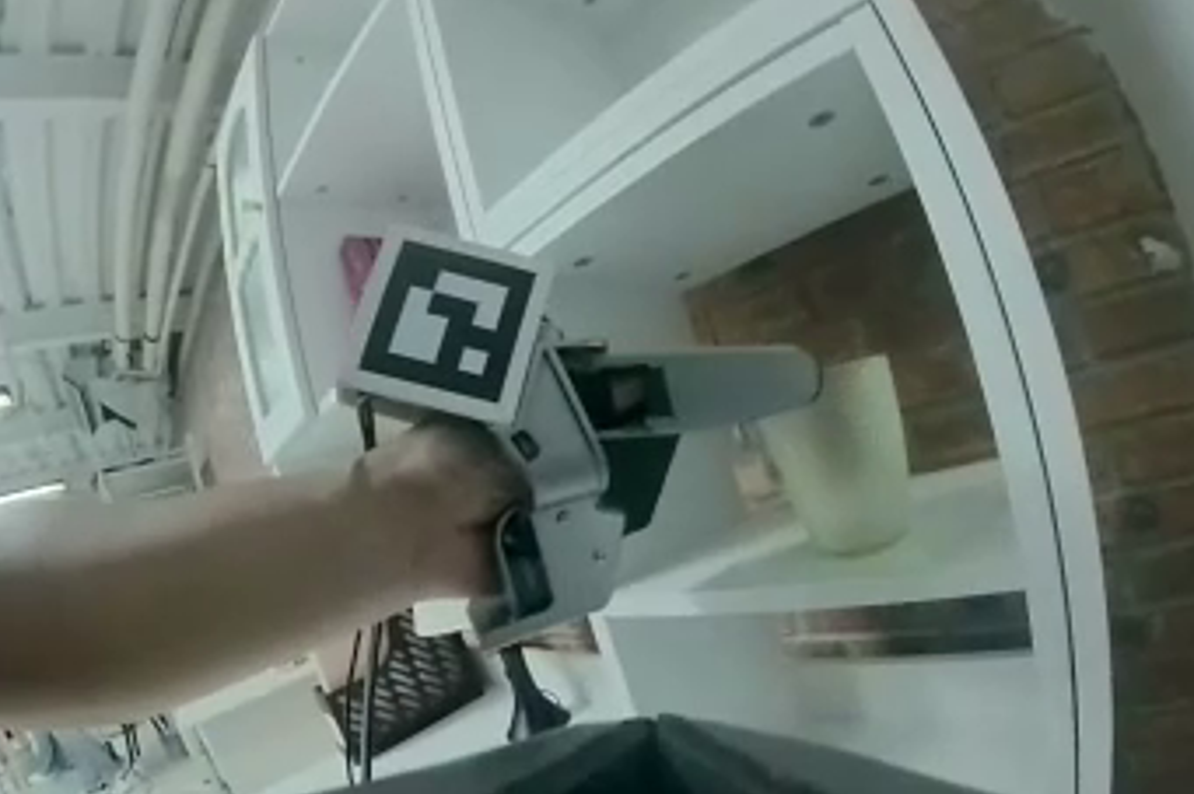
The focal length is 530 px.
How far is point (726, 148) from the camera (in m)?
0.258
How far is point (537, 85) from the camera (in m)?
0.405
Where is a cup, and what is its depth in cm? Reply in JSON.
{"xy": [842, 449], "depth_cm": 25.9}
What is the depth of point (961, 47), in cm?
38.8
